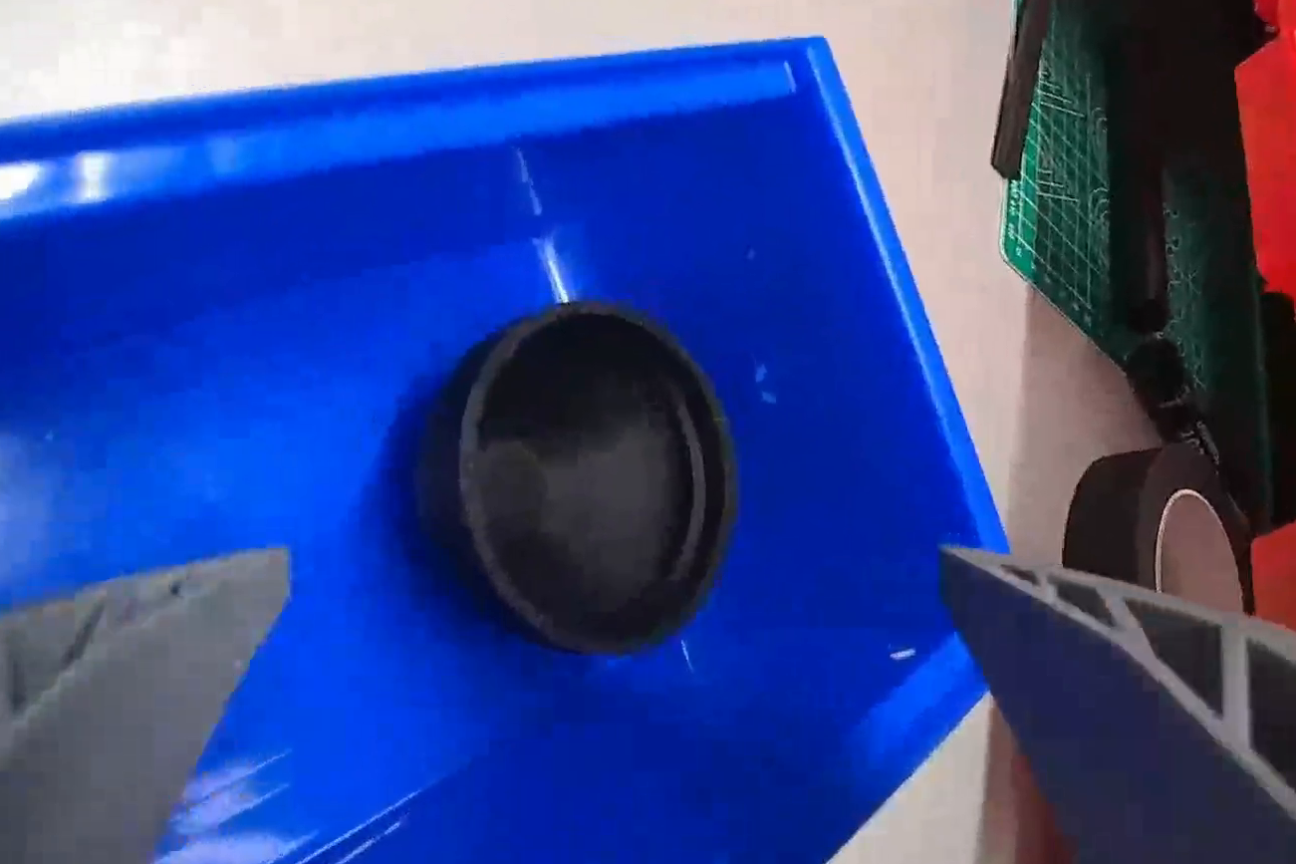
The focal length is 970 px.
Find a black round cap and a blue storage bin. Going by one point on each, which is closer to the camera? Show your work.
Black round cap: pixel (580, 472), depth ≈ 16.7 cm
Blue storage bin: pixel (129, 204), depth ≈ 8.8 cm
Depths: 8.8 < 16.7
Closer: blue storage bin
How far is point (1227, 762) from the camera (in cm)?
6.4
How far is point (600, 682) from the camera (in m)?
0.184
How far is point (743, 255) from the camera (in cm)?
16.9
